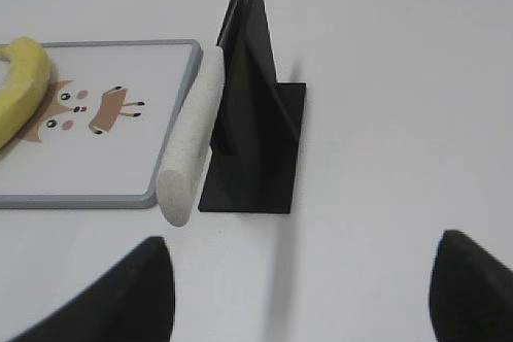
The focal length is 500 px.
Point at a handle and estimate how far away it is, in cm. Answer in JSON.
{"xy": [191, 152], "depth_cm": 27.4}
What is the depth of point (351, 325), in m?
0.357
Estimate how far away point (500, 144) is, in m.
0.447
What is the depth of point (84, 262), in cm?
40.5
